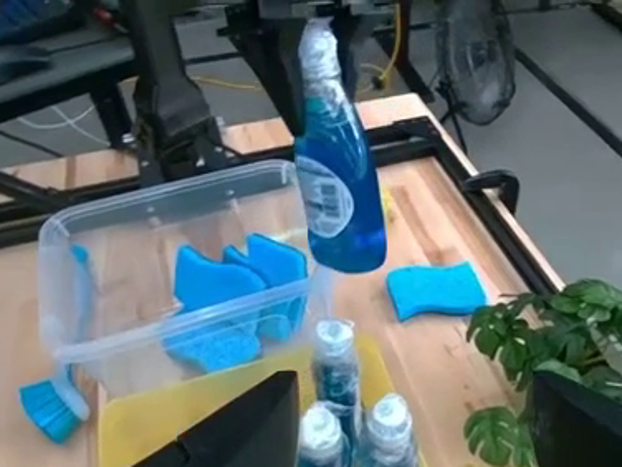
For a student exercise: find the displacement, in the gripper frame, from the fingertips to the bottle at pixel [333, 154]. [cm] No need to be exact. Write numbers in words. Four centimetres to the left, then two centimetres up, then twenty-seven centimetres forward
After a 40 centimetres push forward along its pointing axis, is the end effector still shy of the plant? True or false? False
